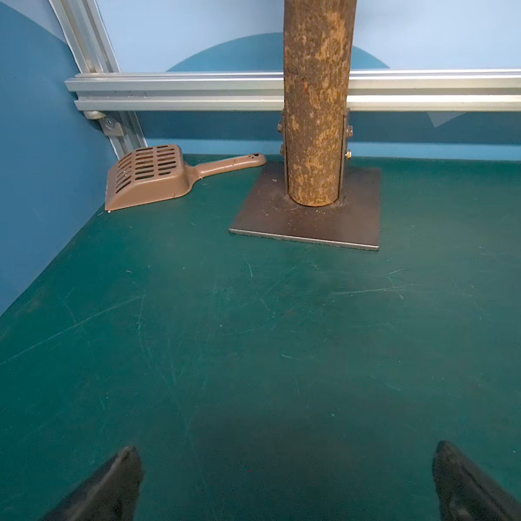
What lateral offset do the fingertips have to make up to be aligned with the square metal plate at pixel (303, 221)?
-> Right by 15 mm.
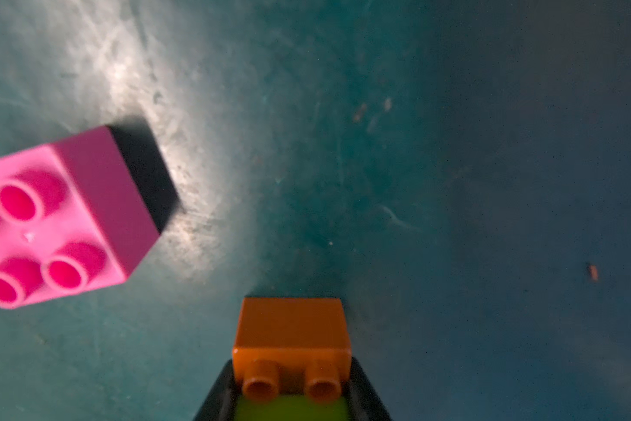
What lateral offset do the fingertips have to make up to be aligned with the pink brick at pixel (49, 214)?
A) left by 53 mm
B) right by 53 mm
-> A)
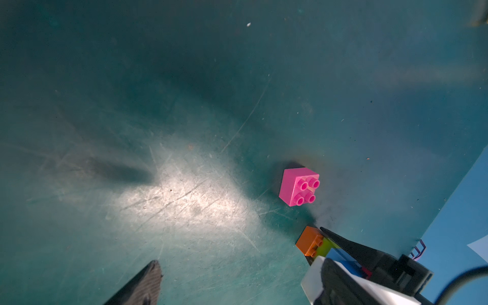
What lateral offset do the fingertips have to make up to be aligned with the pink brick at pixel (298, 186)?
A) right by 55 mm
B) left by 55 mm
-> A)
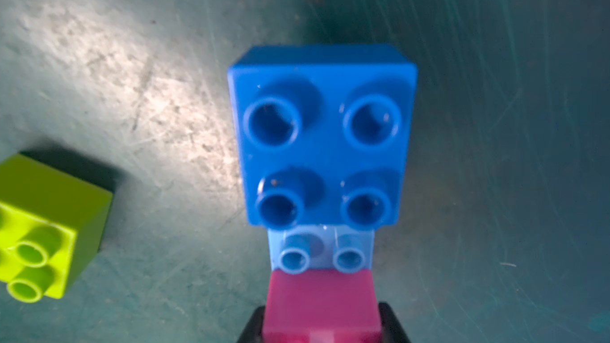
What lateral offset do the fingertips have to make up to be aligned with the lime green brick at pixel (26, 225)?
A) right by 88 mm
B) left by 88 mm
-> B)
